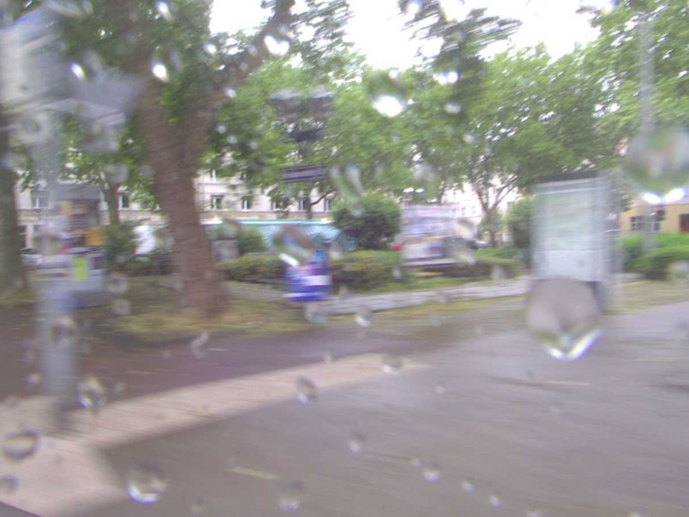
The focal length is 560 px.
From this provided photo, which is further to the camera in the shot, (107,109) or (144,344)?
(144,344)

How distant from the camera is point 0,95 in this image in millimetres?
4386

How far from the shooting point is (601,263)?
32.0 ft

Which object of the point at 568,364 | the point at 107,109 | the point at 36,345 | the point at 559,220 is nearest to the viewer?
the point at 107,109

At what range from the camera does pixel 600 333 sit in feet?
26.7

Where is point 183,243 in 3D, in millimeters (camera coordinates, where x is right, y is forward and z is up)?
(-2961, 10153, 261)

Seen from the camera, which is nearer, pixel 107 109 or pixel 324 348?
pixel 107 109

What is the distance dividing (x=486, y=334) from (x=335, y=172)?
3465 cm

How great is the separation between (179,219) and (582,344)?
689 centimetres

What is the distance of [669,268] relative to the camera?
1671cm

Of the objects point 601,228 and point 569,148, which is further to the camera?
point 569,148

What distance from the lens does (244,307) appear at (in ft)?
34.9

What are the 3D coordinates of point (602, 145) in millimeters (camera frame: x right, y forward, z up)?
(24029, 53770, 10128)

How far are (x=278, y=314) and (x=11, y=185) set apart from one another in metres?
9.61

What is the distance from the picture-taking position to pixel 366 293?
13.5m

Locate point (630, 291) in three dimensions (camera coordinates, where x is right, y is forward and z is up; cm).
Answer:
(704, 1426, -78)

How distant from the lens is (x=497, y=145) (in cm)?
5817

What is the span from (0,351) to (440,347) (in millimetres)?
6200

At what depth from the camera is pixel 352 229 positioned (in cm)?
2922

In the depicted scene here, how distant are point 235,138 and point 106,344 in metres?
9.51

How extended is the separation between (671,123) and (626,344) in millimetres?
38679

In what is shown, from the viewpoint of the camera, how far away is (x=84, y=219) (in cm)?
1256

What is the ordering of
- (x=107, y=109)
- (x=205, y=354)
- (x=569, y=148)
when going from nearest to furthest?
(x=107, y=109) < (x=205, y=354) < (x=569, y=148)
